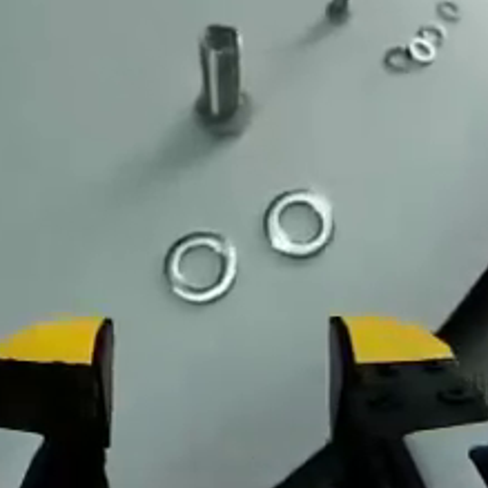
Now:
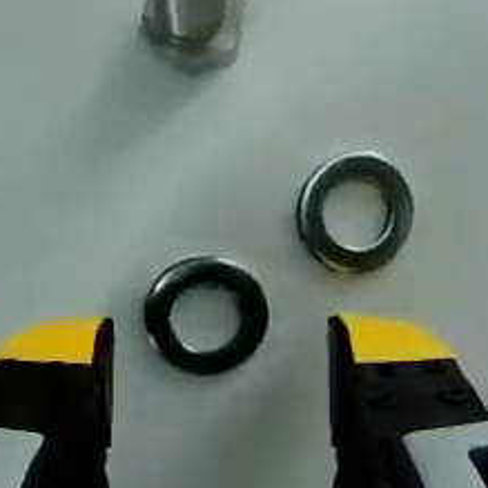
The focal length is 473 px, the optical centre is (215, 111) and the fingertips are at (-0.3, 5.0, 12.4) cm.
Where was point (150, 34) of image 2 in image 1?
[198, 110]
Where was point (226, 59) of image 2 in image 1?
[239, 130]
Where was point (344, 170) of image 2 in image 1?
[296, 201]
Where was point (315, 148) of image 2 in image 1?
[280, 188]
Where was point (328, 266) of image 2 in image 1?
[280, 257]
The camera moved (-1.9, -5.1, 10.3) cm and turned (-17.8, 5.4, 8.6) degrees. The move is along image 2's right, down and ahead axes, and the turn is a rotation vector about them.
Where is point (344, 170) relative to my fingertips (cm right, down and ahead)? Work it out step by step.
Same point in image 1: (296, 201)
Lens distortion: small
Corrected for the turn = (296, 201) rotated by (17.8, -5.4, -8.6) degrees = (251, 43)
Shift in y = 43 − 170 = -127 px
Pixels from centre = 43 − 111 = -68 px
Depth = (focal length × move down − pixels from centre × move ahead) / shift = (473 × (-5.1) − (-68) × 10.3) / (-127) = (-2412.3 − (-700.4)) / (-127) = -1711.9 / (-127) = 13.5 cm
Right of the camera = (x − centre x) × depth / focal length = (344 − 215) × 13.5 / 473 = 3.7 cm
Down from the camera = (y − centre y) × depth / focal length = (170 − 111) × 13.5 / 473 = 1.7 cm
Offset = (right, down, depth) − fingertips = (3.7, 1.7, 13.5) − (-0.3, 5.0, 12.4) = (4.0, -3.3, 1.1) cm
Between the fingers? no
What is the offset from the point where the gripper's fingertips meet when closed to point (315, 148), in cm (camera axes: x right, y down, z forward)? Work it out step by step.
Same point in image 1: (280, 188)
Lens distortion: small
Corrected for the turn = (280, 188) rotated by (17.8, -5.4, -8.6) degrees = (234, 33)
Shift in y = 33 − 148 = -115 px
Pixels from centre = 33 − 111 = -78 px
Depth = (focal length × move down − pixels from centre × move ahead) / shift = (473 × (-5.1) − (-78) × 10.3) / (-115) = (-2412.3 − (-803.4)) / (-115) = -1608.9 / (-115) = 14.0 cm
Right of the camera = (x − centre x) × depth / focal length = (315 − 215) × 14.0 / 473 = 3.0 cm
Down from the camera = (y − centre y) × depth / focal length = (148 − 111) × 14.0 / 473 = 1.1 cm
Offset = (right, down, depth) − fingertips = (3.0, 1.1, 14.0) − (-0.3, 5.0, 12.4) = (3.3, -3.9, 1.6) cm
Between the fingers? no
